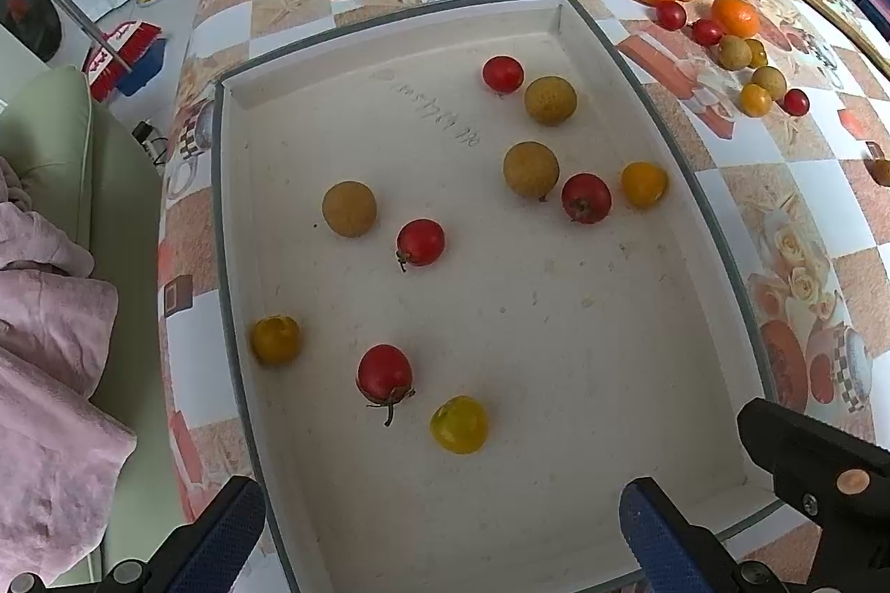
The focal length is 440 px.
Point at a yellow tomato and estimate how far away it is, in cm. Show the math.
Location: (459, 425)
Endpoints: (441, 446), (482, 406)
Size in pixels = sqrt((482 - 441)**2 + (446 - 406)**2) = 57 px
True size ~ 2.2 cm
Distance = focal length * true size / size in pixels = 440 * 2.2 / 57 = 17.0 cm
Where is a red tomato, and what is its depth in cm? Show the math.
Location: (385, 378)
Endpoints: (366, 352), (402, 399)
Size in pixels = sqrt((402 - 366)**2 + (399 - 352)**2) = 59 px
True size ~ 2.3 cm
Distance = focal length * true size / size in pixels = 440 * 2.3 / 59 = 17.2 cm
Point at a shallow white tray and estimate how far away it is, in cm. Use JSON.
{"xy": [604, 346], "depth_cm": 18.0}
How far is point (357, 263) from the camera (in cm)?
19.4
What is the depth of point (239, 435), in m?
0.187
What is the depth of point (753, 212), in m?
0.184
